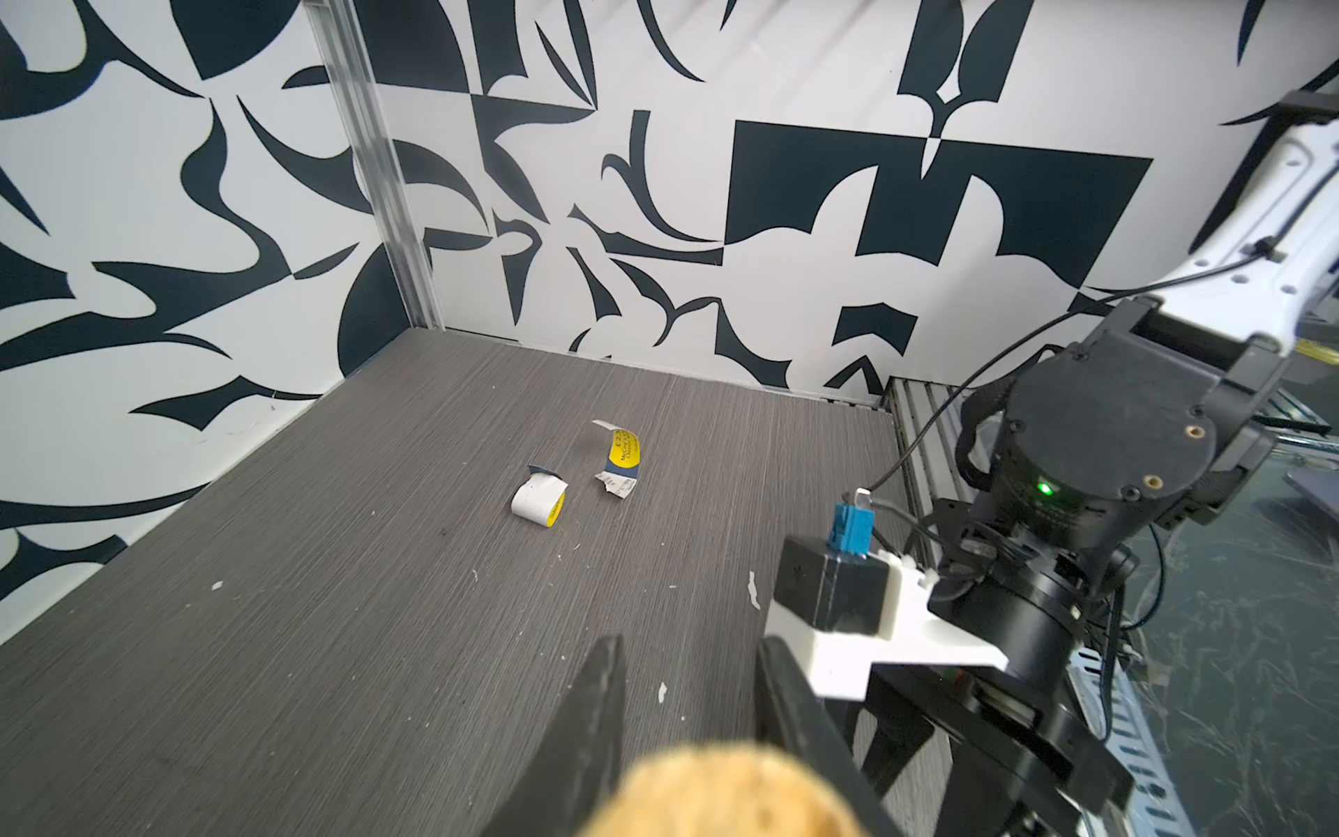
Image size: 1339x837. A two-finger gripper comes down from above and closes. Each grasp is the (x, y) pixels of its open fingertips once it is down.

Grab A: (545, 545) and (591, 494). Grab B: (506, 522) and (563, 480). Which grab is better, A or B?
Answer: B

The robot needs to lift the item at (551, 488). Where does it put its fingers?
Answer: [[534, 538], [571, 479]]

